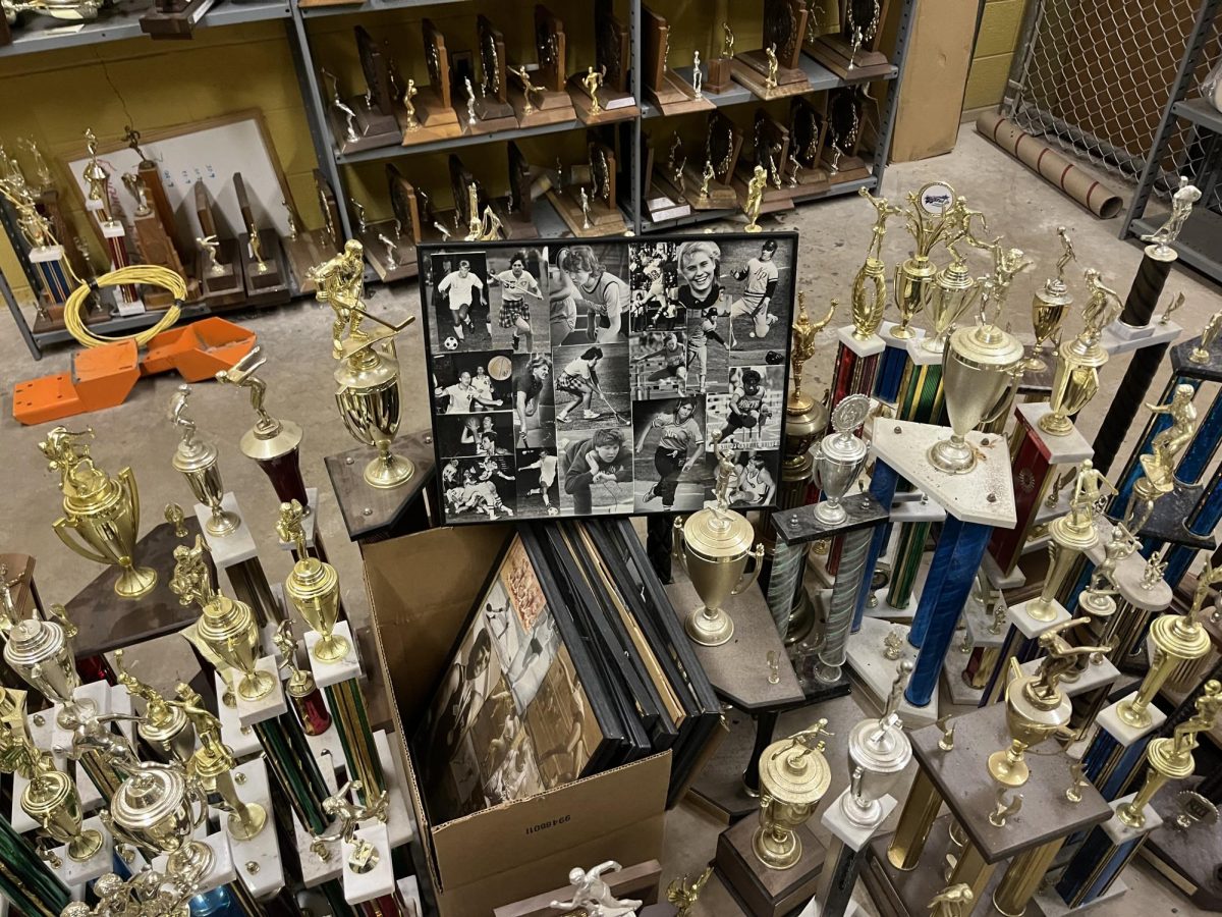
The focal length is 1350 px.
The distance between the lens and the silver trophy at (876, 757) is 6.0 feet.
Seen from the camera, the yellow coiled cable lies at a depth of 9.5 feet.
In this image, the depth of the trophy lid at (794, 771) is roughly 6.4 feet.
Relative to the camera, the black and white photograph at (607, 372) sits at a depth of 6.9 feet.
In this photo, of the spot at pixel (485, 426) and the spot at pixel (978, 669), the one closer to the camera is the spot at pixel (485, 426).
